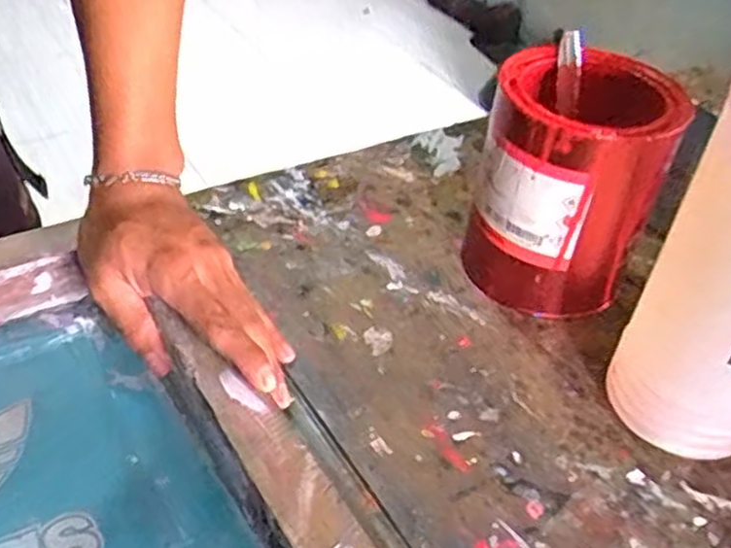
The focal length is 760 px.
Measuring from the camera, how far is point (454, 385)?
44.8cm

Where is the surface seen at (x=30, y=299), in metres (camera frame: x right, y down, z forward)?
(-0.200, 0.015, 0.447)

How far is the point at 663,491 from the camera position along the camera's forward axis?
406 millimetres

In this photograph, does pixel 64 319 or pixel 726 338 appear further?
pixel 64 319

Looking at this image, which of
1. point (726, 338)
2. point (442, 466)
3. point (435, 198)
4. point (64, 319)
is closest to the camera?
point (726, 338)

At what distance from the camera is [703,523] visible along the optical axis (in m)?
0.39

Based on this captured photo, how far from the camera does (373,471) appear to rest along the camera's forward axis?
396 mm

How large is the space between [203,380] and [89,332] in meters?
0.11

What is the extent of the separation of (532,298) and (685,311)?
4.86 inches

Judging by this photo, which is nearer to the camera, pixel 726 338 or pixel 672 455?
pixel 726 338

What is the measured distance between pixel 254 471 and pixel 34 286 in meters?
0.19

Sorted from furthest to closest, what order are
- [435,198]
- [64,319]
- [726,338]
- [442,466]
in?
[435,198]
[64,319]
[442,466]
[726,338]

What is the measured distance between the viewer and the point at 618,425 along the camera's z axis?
1.427 ft

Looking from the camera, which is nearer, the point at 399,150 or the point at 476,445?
the point at 476,445

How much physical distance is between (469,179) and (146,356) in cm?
31.6

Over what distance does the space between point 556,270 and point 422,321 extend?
9.0cm

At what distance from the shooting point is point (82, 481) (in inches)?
14.65

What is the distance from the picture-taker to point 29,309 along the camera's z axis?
450mm

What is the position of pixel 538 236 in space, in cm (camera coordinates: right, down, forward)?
(10.4, -2.3, 46.1)

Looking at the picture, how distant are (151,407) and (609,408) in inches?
10.28

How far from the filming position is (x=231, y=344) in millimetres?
382

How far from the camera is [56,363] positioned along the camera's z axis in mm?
426

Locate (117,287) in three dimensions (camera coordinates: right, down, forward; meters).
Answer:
(-0.134, 0.007, 0.404)
